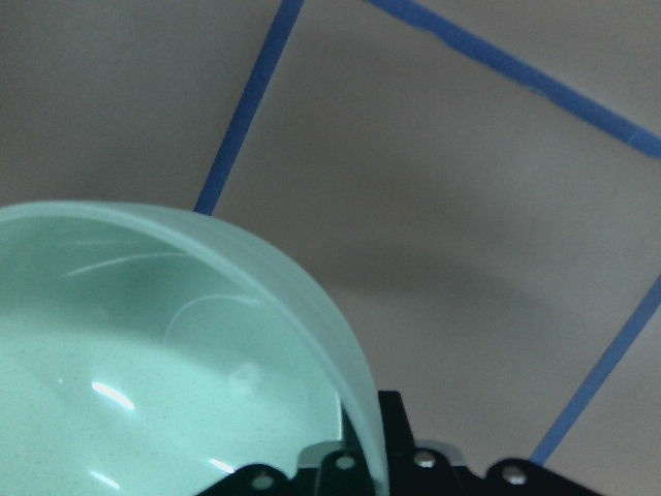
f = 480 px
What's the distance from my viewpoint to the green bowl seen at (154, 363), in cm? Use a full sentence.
The depth of the green bowl seen at (154, 363) is 19.3 centimeters.
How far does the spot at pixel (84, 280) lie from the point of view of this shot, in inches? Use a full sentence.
The estimated depth of the spot at pixel (84, 280) from the camera is 7.2 inches.
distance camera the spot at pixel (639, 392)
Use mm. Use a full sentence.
Measured from the camera, the spot at pixel (639, 392) is 262 millimeters away.
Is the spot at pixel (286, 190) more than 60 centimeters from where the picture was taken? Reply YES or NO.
NO
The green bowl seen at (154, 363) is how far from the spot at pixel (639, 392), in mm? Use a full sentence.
Taking depth into account, the spot at pixel (639, 392) and the green bowl seen at (154, 363) are 252 millimeters apart.
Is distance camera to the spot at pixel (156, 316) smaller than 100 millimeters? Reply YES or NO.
NO
